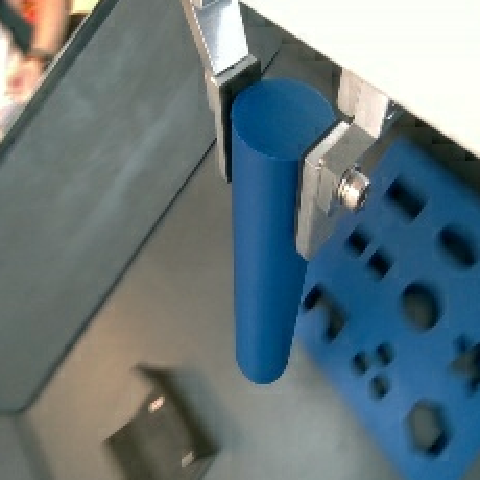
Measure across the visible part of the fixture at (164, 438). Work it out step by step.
True span ≈ 11.5 cm
Edge pixels: (120, 465), (197, 419)
Span in pixels = √((197 - 120)² + (465 - 419)²) = 90 px
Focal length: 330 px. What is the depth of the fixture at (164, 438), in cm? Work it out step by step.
Depth = focal length · true span / span in pixels = 330 · 11.5 / 90 = 42.2 cm
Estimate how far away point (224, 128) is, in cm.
13.8
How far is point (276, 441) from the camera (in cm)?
41.9
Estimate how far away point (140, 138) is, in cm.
51.4
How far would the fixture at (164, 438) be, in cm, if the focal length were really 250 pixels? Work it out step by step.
Depth = focal length · true span / span in pixels = 250 · 11.5 / 90 = 31.9 cm
